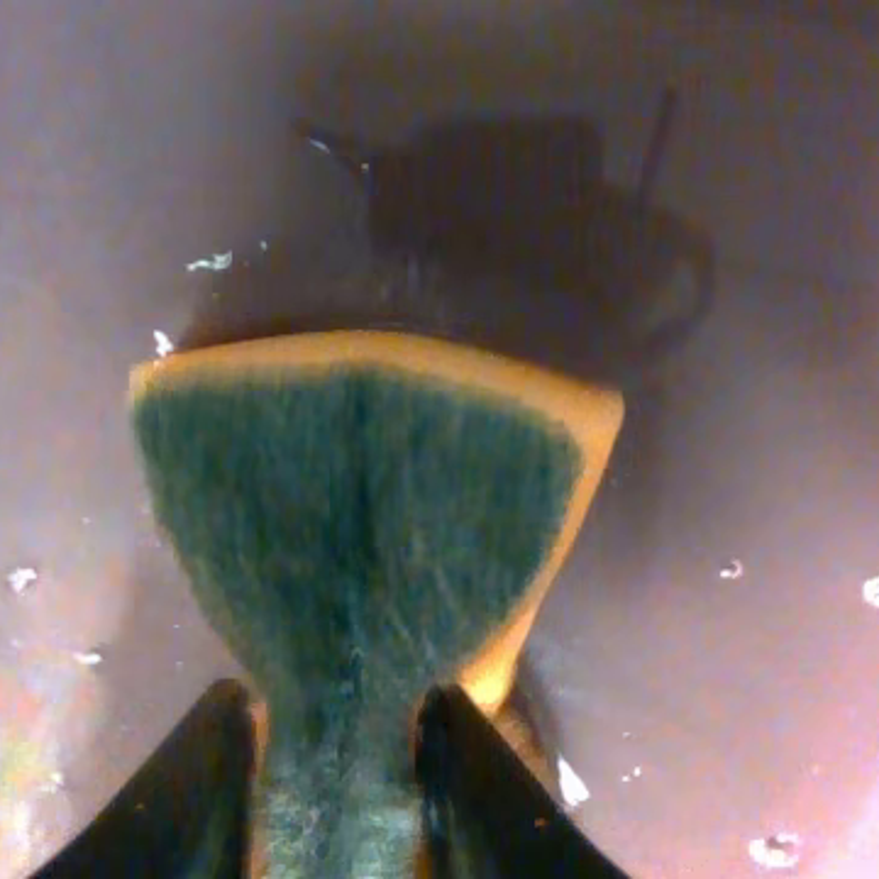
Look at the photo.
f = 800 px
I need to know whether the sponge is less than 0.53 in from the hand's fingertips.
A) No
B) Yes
A
